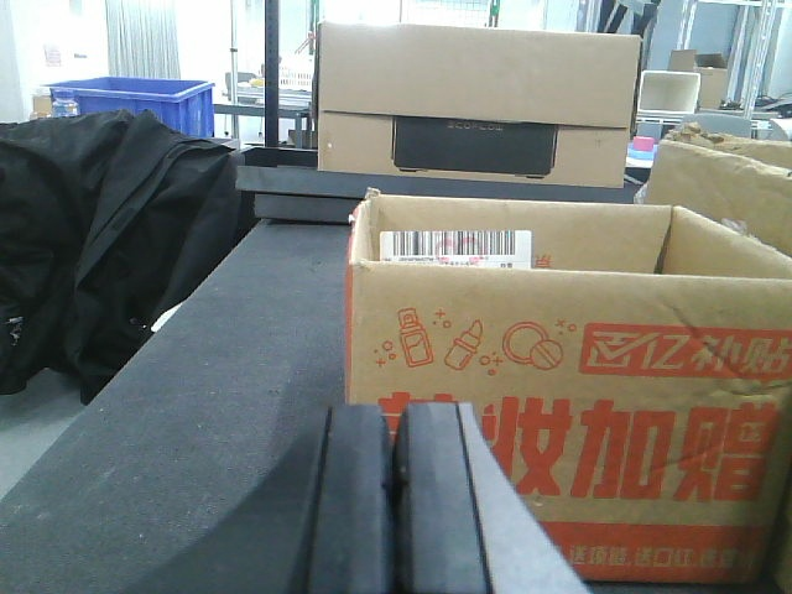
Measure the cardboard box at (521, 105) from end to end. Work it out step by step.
Physical span ≈ 46.5 cm
Opposite edges: (319, 95), (631, 111)
Span in the image = √((631 − 319)² + (111 − 95)²) = 312 px
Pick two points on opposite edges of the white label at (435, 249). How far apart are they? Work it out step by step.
Physical span ≈ 10.4 cm
Opposite edges: (380, 249), (531, 249)
Span in the image = 531 − 380 = 151 px
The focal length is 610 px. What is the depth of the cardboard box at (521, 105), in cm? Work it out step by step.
Distance = focal length × physical span ÷ span in the image = 610 × 46.5 ÷ 312 = 90.9 cm
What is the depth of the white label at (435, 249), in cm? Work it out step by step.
Distance = focal length × physical span ÷ span in the image = 610 × 10.4 ÷ 151 = 42.0 cm
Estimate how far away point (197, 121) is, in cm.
168.0
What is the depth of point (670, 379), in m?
0.274
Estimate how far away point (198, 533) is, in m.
0.331
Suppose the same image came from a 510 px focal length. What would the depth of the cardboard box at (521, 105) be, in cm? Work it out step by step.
Distance = focal length × physical span ÷ span in the image = 510 × 46.5 ÷ 312 = 76.0 cm
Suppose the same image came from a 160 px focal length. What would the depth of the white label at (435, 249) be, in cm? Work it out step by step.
Distance = focal length × physical span ÷ span in the image = 160 × 10.4 ÷ 151 = 11.0 cm
